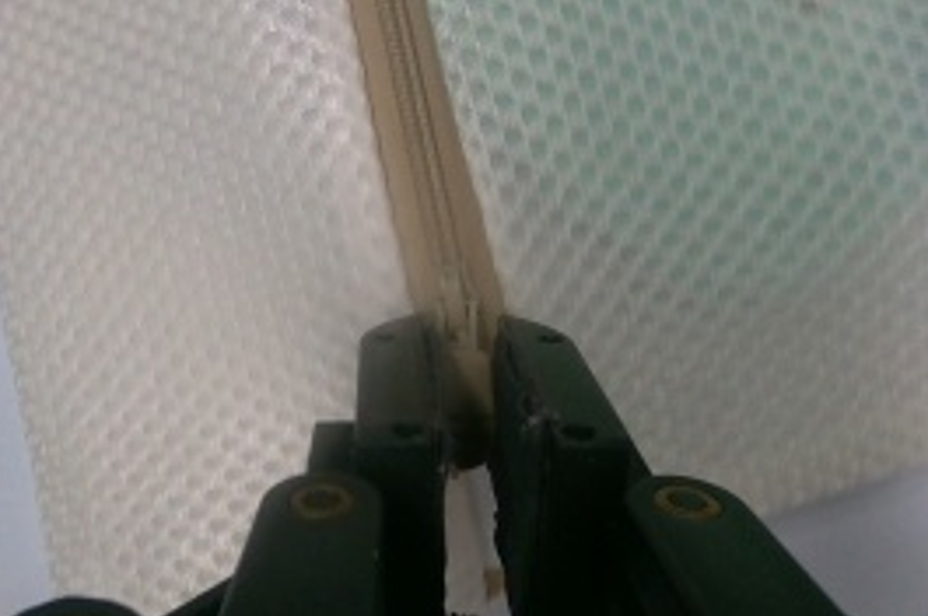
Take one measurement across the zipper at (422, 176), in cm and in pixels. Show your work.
True size ≈ 1.2 cm
Opposite edges: (388, 185), (466, 165)
Apparent size = sqrt((466 - 388)^2 + (185 - 165)^2) = 81 px
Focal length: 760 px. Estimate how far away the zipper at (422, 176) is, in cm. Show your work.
Depth = focal length * true size / apparent size = 760 * 1.2 / 81 = 11.3 cm
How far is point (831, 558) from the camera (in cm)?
13.7
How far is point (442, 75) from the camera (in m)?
0.124
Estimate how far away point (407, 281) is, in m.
0.117
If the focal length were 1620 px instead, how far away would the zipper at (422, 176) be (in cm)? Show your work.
Depth = focal length * true size / apparent size = 1620 * 1.2 / 81 = 24.0 cm
